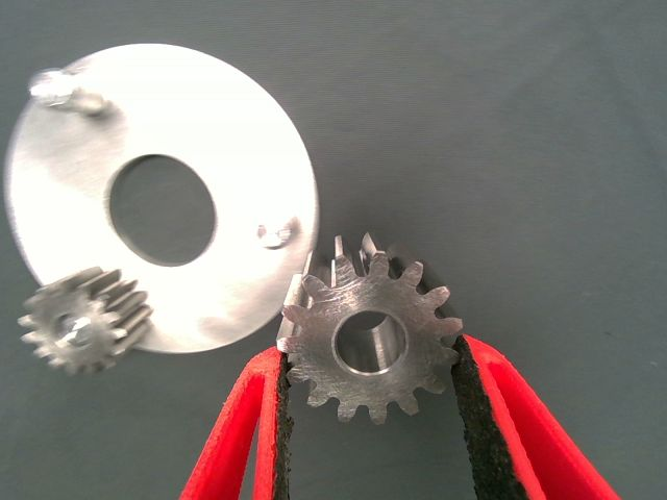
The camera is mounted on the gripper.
### Estimate the camera's range to point x=402, y=405. Round it.
about 9 cm

### Estimate the camera's range to point x=598, y=347. Round it.
about 19 cm

### Estimate the camera's range to point x=604, y=64. Round it.
about 16 cm

### Estimate the camera's range to point x=318, y=391. Round it.
about 9 cm

### Estimate the camera's range to point x=84, y=219. Round it.
about 17 cm

### Estimate the camera's range to point x=172, y=99. Round it.
about 16 cm

